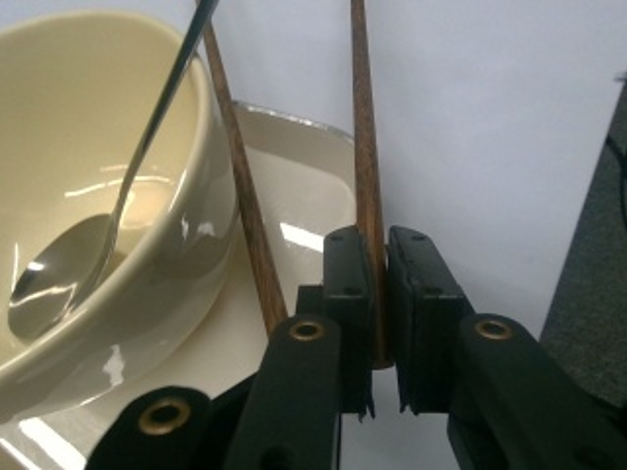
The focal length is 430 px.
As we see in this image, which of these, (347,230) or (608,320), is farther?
(608,320)

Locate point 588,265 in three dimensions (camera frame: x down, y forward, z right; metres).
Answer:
(0.060, 0.801, 0.540)

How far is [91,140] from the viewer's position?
0.162 metres

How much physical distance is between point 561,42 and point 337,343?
188 millimetres

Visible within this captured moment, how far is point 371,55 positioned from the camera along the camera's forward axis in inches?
7.99

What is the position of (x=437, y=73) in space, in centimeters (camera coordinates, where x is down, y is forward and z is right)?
(-7.3, 18.8, 5.6)

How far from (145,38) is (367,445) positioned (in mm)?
136

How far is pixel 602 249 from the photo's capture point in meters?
0.811

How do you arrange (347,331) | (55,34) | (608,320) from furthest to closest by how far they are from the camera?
(608,320) → (55,34) → (347,331)

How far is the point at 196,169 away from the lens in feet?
0.303

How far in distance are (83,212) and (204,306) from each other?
0.081m

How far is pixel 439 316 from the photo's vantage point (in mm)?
75

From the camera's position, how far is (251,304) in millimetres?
149

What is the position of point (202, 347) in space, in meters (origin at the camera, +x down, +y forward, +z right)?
(0.038, 0.145, -0.037)

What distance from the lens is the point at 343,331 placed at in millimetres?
77

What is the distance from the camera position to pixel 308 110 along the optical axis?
19.3 cm

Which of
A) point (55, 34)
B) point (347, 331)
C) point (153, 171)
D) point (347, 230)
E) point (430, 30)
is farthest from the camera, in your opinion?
point (430, 30)

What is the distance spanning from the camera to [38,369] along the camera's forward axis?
0.082 meters

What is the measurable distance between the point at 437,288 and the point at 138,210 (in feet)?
0.447

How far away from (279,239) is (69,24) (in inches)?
3.80

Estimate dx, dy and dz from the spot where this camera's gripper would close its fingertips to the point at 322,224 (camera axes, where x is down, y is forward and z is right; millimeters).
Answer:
(-13, 48, -11)

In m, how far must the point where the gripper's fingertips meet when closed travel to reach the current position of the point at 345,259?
0.024

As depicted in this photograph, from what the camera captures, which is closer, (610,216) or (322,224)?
(322,224)

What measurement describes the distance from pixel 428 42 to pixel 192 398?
19.4cm

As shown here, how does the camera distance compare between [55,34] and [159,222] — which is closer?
[159,222]

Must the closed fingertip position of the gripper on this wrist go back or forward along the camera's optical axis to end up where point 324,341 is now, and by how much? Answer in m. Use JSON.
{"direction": "back", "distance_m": 0.044}

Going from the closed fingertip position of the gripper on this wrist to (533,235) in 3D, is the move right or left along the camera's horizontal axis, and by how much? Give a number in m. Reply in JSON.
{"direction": "right", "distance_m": 0.061}
